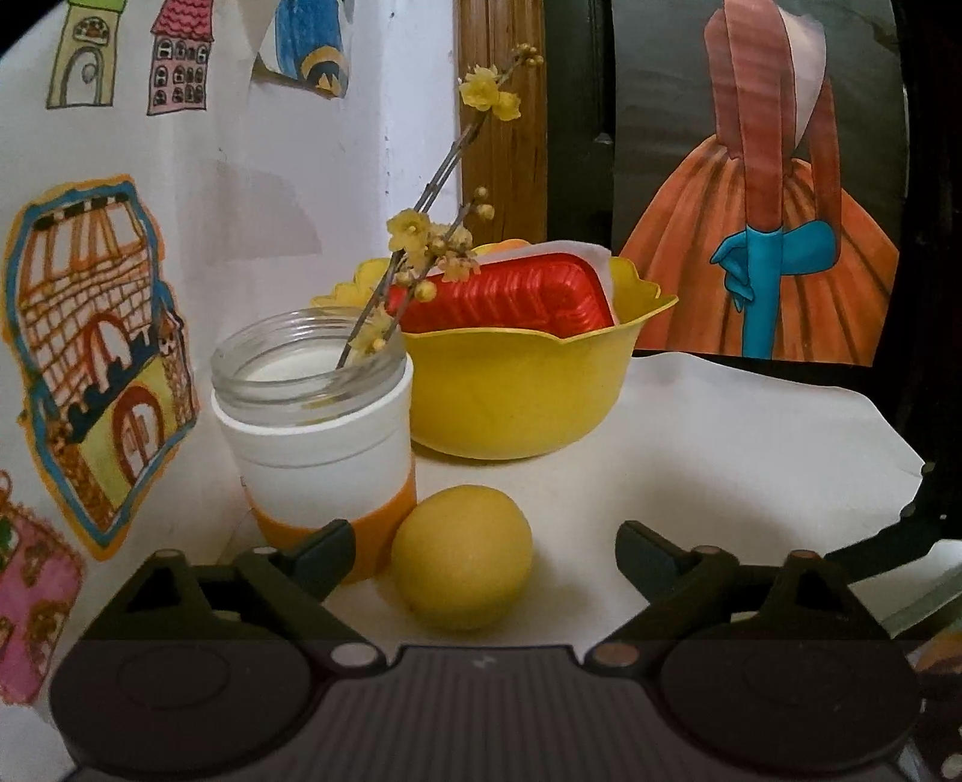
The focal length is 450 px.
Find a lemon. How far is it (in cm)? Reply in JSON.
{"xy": [462, 552], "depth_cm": 15.5}
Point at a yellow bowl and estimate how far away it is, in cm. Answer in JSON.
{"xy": [492, 392], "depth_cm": 21.4}
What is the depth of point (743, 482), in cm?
25.0
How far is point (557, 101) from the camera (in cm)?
48.0
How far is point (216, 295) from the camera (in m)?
0.157
